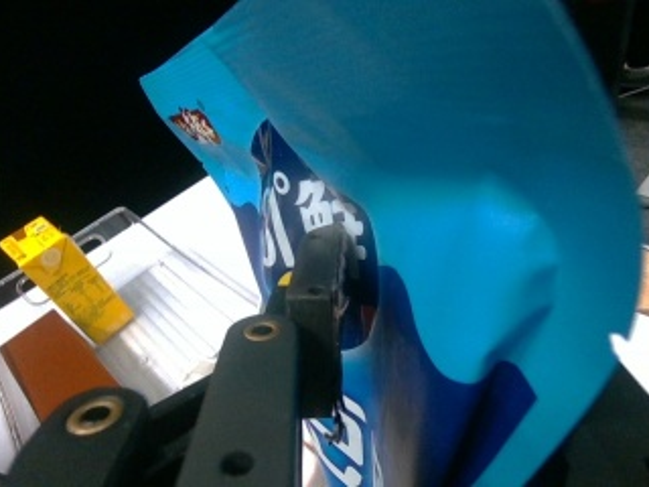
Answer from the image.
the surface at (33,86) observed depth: 40.2 inches
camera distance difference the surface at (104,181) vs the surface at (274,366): 44.8 inches
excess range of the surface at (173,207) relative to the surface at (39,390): 10.9 inches
